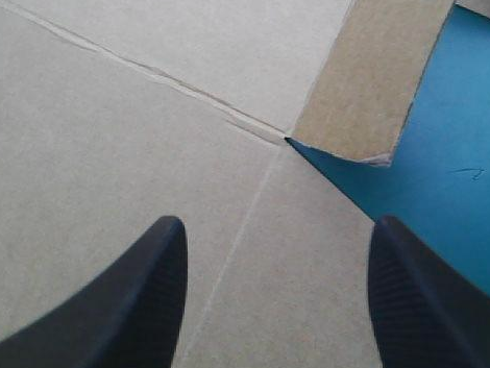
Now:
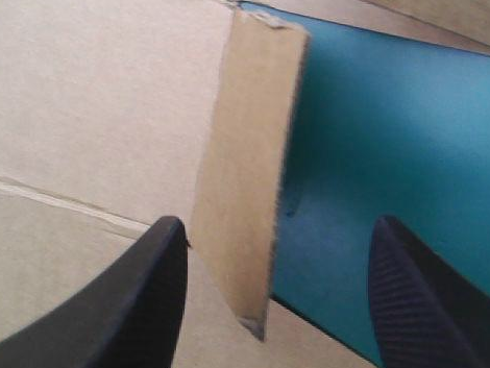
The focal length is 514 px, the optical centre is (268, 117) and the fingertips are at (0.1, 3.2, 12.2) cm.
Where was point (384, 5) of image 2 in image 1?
out of view
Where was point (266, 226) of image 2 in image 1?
[406, 95]
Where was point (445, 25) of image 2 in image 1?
out of view
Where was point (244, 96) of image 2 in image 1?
[383, 25]
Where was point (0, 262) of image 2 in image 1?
[134, 133]
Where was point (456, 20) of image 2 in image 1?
out of view
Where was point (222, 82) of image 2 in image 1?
[346, 24]
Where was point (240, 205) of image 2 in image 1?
[373, 92]
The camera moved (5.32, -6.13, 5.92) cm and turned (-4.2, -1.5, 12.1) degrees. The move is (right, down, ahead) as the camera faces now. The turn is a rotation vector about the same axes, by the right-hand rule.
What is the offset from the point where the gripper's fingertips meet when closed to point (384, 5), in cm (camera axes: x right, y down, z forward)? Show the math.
Match in image 1: out of view, so can't triangulate
Estimated depth ~ 13.7 cm
Right of the camera = (x - centre x) * depth / focal length = (384 - 268) * 13.7 / 514 = 3.1 cm
Down from the camera = (y - centre y) * depth / focal length = (5 - 117) * 13.7 / 514 = -3.0 cm
From the fingertips = (right, down, depth) - fingertips = (3.1, -3.0, 13.7) - (0.1, 3.2, 12.2) = (3.0, -6.2, 1.5) cm
If I closed now, would that point be between the fingertips? no
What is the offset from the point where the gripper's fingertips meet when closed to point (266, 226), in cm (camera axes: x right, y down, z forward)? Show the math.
Match in image 1: (406, 95)
Lens distortion: small
Without the rotation = (406, 95) rotated by (4.2, 1.5, -12.1) degrees = (410, 27)
Disparity in y = 27 - 226 = -199 px
Pixels from centre = 27 - 117 = -90 px
Depth = (focal length * move down - pixels from centre * move ahead) / disparity = (514 * (-6.13) - (-90) * 5.92) / (-199) = (-3150.82 - (-532.8)) / (-199) = -2618.02 / (-199) = 13.2 cm
Right of the camera = (x - centre x) * depth / focal length = (266 - 268) * 13.2 / 514 = -0.1 cm
Down from the camera = (y - centre y) * depth / focal length = (226 - 117) * 13.2 / 514 = 2.8 cm
From the fingertips = (right, down, depth) - fingertips = (-0.1, 2.8, 13.2) - (0.1, 3.2, 12.2) = (-0.2, -0.4, 1.0) cm
If I closed now, would that point be between the fingertips? maybe
